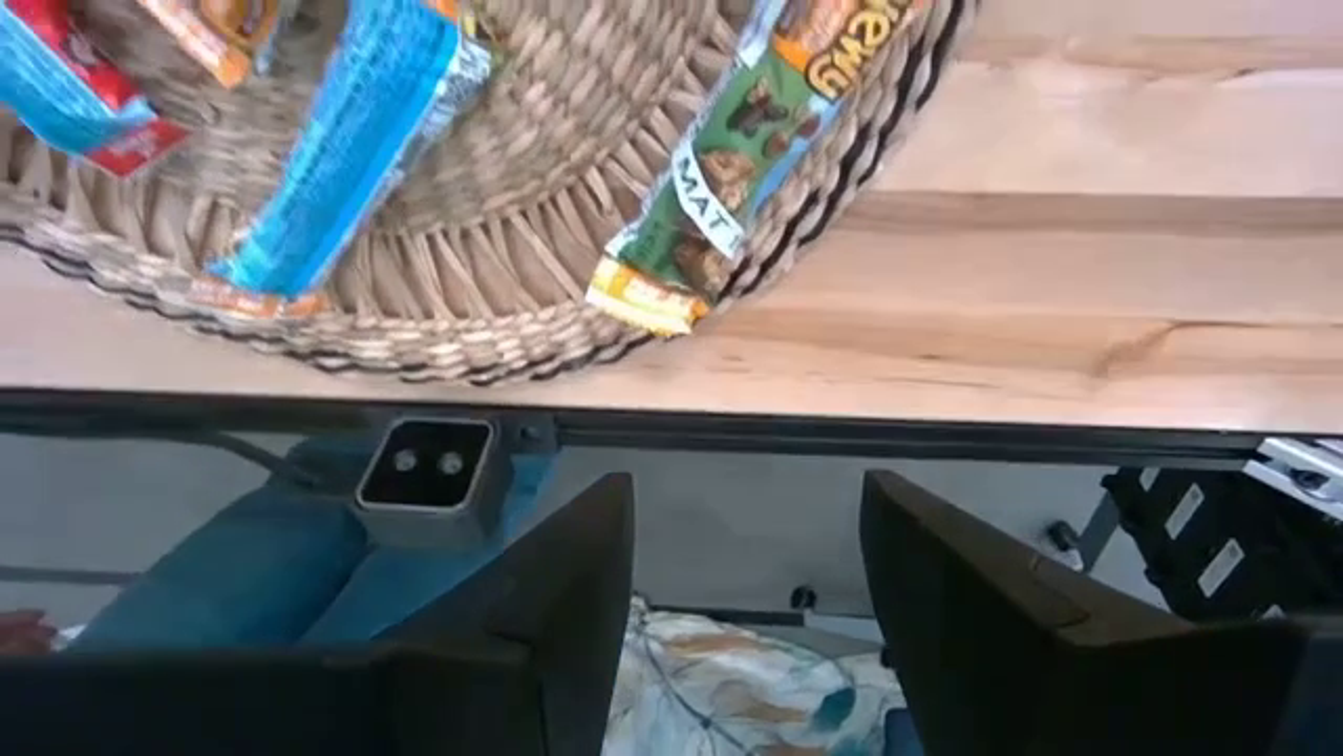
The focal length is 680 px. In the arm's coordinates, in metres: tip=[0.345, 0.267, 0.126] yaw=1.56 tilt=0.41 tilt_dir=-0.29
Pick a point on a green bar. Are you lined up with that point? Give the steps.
Green bar: at (750, 156)
Going straight down, the gripper lands at: (770, 180)
Error right in the image ≈ -0.006 m
Error up in the image ≈ 0.008 m
Image right, in the arm's axes = (cos(yaw), sin(yaw)) = (cos(1.56), sin(1.56)) = (0.011, 1.000)
Image up, in the arm's axes = (-sin(yaw), cos(yaw)) = (-1.000, 0.011)
Move = error right × image right + error up × image up = -0.006 × (0.011, 1.000) + 0.008 × (-1.000, 0.011) = (-0.008, -0.006) m
Target = tip + move = (0.345, 0.267) + (-0.008, -0.006) = (0.337, 0.261) m
Distance to move = √((-0.008)² + (-0.006)²) = 0.010 m
Lined up (within 0.02 m)? 0.010 < 0.02, so yes
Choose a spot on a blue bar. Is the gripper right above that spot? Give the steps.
Blue bar: at (345, 145)
Going straight down, the gripper lands at: (770, 180)
Error right in the image ≈ -0.115 m
Error up in the image ≈ 0.009 m
Image right, in the arm's axes = (cos(yaw), sin(yaw)) = (cos(1.56), sin(1.56)) = (0.011, 1.000)
Image up, in the arm's axes = (-sin(yaw), cos(yaw)) = (-1.000, 0.011)
Move = error right × image right + error up × image up = -0.115 × (0.011, 1.000) + 0.009 × (-1.000, 0.011) = (-0.010, -0.115) m
Target = tip + move = (0.345, 0.267) + (-0.010, -0.115) = (0.335, 0.152) m
Distance to move = √((-0.010)² + (-0.115)²) = 0.115 m
Lined up (within 0.02 m)? 0.115 ≥ 0.02, so no
